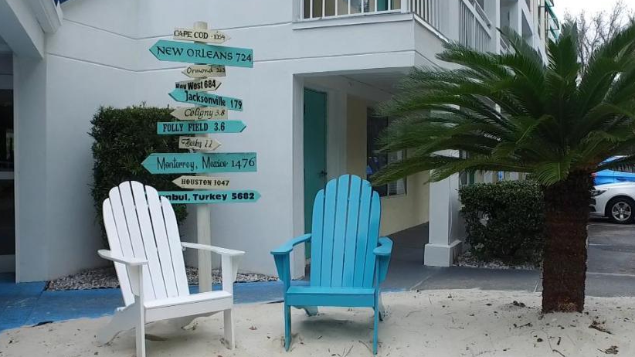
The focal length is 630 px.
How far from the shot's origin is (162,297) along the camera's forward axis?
453 centimetres

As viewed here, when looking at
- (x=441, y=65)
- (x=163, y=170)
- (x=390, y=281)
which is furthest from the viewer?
(x=441, y=65)

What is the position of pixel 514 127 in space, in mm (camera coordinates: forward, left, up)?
(4417, -1404, 365)

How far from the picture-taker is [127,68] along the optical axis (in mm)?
8041

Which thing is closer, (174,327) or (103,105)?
(174,327)

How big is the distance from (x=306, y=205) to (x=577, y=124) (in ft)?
16.6

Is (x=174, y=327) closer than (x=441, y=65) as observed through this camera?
Yes

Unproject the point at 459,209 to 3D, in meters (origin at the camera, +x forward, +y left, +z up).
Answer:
(8.58, -1.95, -0.43)

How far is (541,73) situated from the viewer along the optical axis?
403 cm

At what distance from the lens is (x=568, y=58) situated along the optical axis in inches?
160

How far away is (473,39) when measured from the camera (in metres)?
10.3

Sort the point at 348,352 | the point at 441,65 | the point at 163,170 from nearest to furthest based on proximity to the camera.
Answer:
the point at 348,352 < the point at 163,170 < the point at 441,65

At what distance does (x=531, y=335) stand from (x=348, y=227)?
4.96 ft

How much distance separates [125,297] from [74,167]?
343 centimetres

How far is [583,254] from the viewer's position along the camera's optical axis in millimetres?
4475

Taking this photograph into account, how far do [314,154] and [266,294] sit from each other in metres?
2.90

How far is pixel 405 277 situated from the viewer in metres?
7.23

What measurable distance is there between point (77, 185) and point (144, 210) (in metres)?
2.99

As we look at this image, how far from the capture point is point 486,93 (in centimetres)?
406

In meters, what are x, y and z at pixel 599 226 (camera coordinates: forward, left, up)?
(12.81, -5.88, -0.99)

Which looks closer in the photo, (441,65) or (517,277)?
(517,277)

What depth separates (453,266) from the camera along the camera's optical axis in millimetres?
7910

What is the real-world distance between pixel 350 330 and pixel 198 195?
160cm
